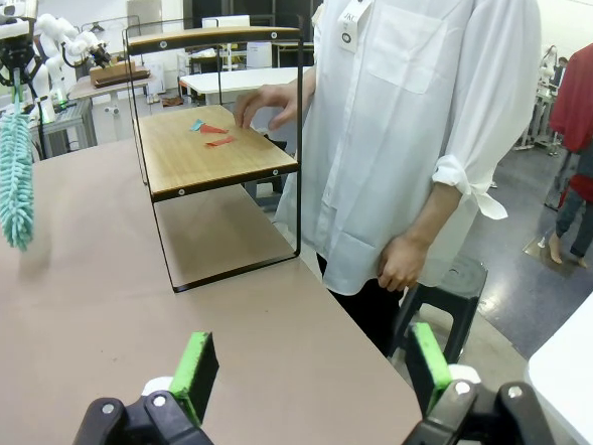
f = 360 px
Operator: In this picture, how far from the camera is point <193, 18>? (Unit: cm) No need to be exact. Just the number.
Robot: 472
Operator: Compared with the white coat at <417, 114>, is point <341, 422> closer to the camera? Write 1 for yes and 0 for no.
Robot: 1
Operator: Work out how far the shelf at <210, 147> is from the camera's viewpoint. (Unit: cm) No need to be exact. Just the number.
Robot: 55
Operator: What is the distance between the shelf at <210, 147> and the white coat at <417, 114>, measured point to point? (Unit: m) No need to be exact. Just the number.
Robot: 0.32
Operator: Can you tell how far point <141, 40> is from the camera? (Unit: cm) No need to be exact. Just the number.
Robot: 33
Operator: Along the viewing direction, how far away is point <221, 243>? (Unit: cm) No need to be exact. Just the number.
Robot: 61
